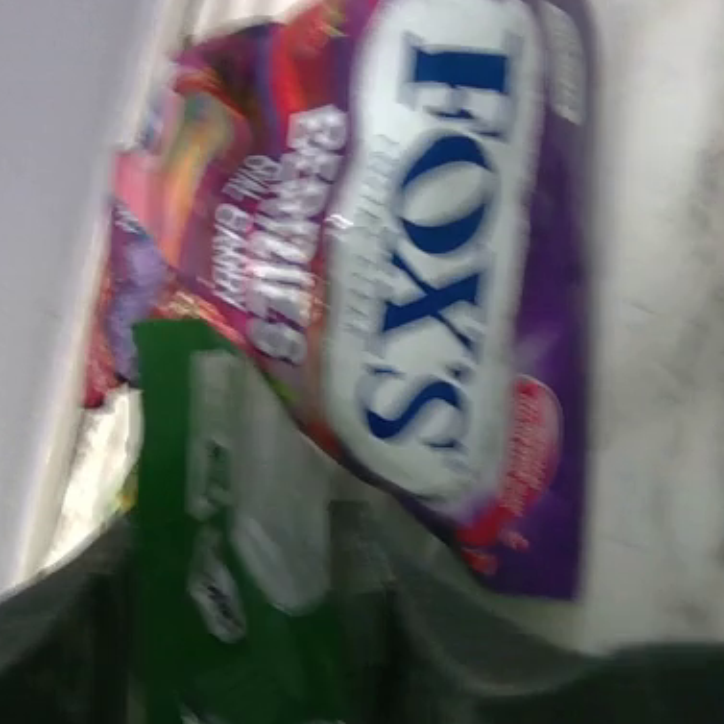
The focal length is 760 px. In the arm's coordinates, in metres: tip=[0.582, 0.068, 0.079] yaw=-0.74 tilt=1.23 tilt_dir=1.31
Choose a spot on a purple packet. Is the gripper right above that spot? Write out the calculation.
Purple packet: pixel (431, 285)
Where the gripper would land: (432, 512)
Gap right in the picture ~ 0.036 m
Gap up in the picture ~ 0.041 m
Picture right, in the arm's axes = (cos(yaw), sin(yaw)) = (cos(-0.74), sin(-0.74)) = (0.738, -0.674)
Picture up, in the arm's axes = (-sin(yaw), cos(yaw)) = (0.674, 0.738)
Move = gap right * picture right + gap up * picture up = 0.036 * (0.738, -0.674) + 0.041 * (0.674, 0.738) = (0.054, 0.006) m
Goal = tip + move = (0.582, 0.068) + (0.054, 0.006) = (0.636, 0.074) m
Distance to move = sqrt(0.054**2 + 0.006**2) = 0.054 m
Lined up (within 0.02 m)? 0.054 >= 0.02, so no
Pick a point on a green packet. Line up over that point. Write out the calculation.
Green packet: pixel (239, 611)
Where the gripper would land: (432, 512)
Gap right in the picture ~ 0.031 m, after correcting for the viewing angle (in raw pixels, the point is left of the landing spot)
Gap up in the picture ~ -0.014 m
Picture right, in the arm's axes = (cos(yaw), sin(yaw)) = (cos(-0.74), sin(-0.74)) = (0.738, -0.674)
Picture up, in the arm's axes = (-sin(yaw), cos(yaw)) = (0.674, 0.738)
Move = gap right * picture right + gap up * picture up = 0.031 * (0.738, -0.674) + (-0.014) * (0.674, 0.738) = (0.013, -0.031) m
Goal = tip + move = (0.582, 0.068) + (0.013, -0.031) = (0.595, 0.037) m
Distance to move = sqrt(0.013**2 + (-0.031)**2) = 0.034 m
Lined up before the move (within 0.02 m)? 0.034 >= 0.02, so no
